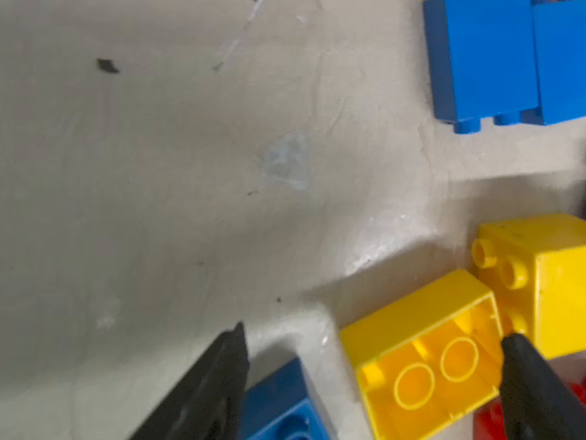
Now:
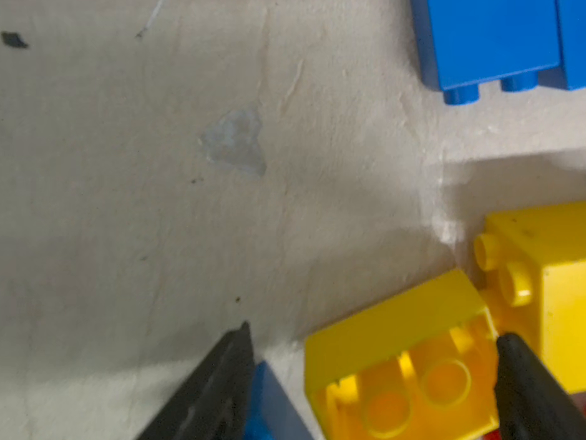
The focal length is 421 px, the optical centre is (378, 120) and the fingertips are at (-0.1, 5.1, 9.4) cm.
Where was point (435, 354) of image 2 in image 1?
[449, 335]
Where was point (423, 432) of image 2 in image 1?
[440, 403]
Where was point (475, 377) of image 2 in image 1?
[482, 351]
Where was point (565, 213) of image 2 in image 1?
[539, 221]
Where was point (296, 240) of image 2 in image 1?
[331, 246]
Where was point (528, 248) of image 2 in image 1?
[520, 243]
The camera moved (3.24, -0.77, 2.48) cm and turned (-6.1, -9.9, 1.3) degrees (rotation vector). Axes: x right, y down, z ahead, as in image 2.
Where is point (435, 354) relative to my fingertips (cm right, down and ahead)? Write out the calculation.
In image 1: (449, 335)
Lens distortion: small
Corrected for the turn = (449, 335) rotated by (6.1, 9.9, -1.3) degrees = (526, 287)
Shift in x = 526 - 435 = 91 px
Pixels from centre = 526 - 378 = 148 px
Depth = (focal length * move right - pixels from centre * move ahead) / shift = (421 * 3.24 - 148 * 2.48) / 91 = (1364.04 - 367.04) / 91 = 997 / 91 = 11.0 cm
Right of the camera: about 1.5 cm
Down from the camera: about 5.8 cm
From the fingertips = (right, down, depth) - fingertips = (1.5, 5.8, 11.0) - (-0.1, 5.1, 9.4) = (1.6, 0.7, 1.6) cm
Would closing now pinch that exact spot? maybe
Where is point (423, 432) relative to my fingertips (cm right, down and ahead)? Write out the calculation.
In image 1: (440, 403)
Lens distortion: small
Corrected for the turn = (440, 403) rotated by (6.1, 9.9, -1.3) degrees = (516, 350)
Shift in x = 516 - 423 = 93 px
Pixels from centre = 516 - 378 = 138 px
Depth = (focal length * move right - pixels from centre * move ahead) / shift = (421 * 3.24 - 138 * 2.48) / 93 = (1364.04 - 342.24) / 93 = 1021.8 / 93 = 11.0 cm
Right of the camera: about 1.2 cm
Down from the camera: about 7.6 cm
From the fingertips = (right, down, depth) - fingertips = (1.2, 7.6, 11.0) - (-0.1, 5.1, 9.4) = (1.3, 2.5, 1.6) cm
Would closing now pinch that exact spot? no
